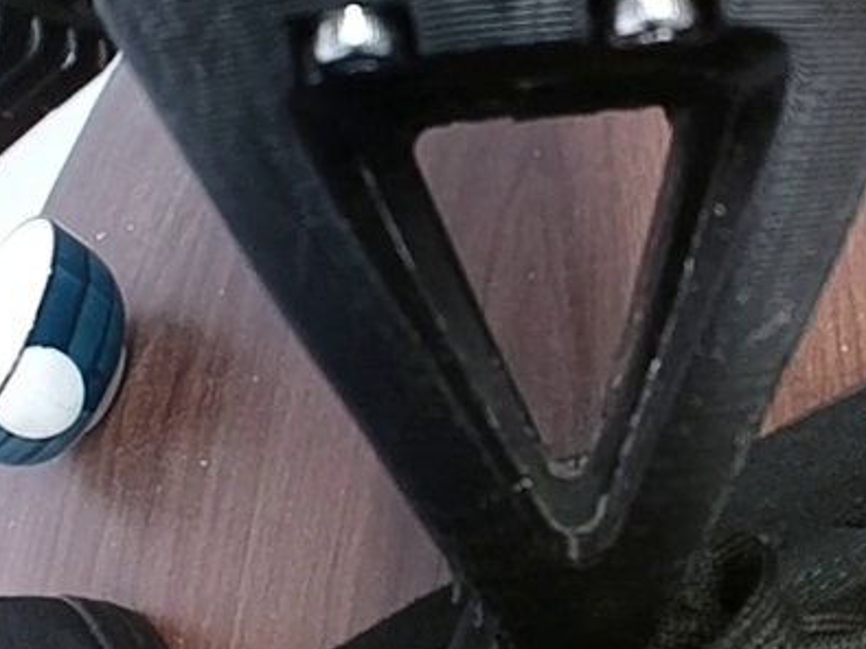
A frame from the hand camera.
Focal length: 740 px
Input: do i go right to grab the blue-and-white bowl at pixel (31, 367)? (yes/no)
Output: no
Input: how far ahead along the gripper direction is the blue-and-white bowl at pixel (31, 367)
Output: approx. 13 cm
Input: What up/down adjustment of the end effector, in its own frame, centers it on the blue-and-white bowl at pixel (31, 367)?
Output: 6 cm down
